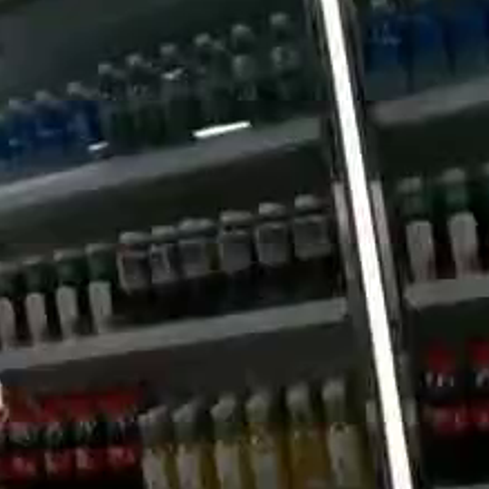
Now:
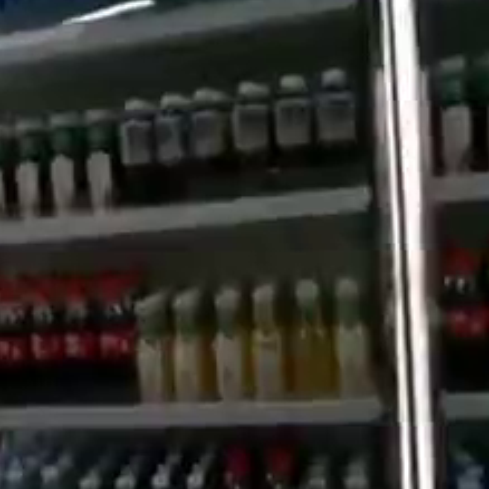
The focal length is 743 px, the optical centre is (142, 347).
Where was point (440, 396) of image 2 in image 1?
out of view
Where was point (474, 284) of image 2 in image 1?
[453, 382]
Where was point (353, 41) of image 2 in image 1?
[319, 170]
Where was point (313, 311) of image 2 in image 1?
[305, 415]
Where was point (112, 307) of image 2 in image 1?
[117, 420]
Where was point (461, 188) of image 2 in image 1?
[430, 294]
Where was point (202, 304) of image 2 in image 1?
[200, 414]
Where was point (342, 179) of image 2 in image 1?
[321, 292]
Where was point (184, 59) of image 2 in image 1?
[172, 192]
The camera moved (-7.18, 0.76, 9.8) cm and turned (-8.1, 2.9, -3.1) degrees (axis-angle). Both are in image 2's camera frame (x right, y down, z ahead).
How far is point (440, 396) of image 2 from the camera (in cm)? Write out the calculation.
Match in image 1: out of view, so can't triangulate
Estimated depth: about 114.7 cm
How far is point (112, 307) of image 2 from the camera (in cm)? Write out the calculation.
Match in image 1: (117, 420)
Lens distortion: small
Without the rotation = (117, 420) rotated by (8.1, -2.9, 3.1) degrees = (78, 312)
Disparity in x = 78 - 112 = -34 px
Pixels from centre = 78 - 142 = -64 px
Depth = (focal length * move right - pixels from centre * move ahead) / disparity = (743 * (-7.18) - (-64) * 9.8) / (-34) = (-5334.74 - (-627.2)) / (-34) = -4707.54 / (-34) = 138.5 cm
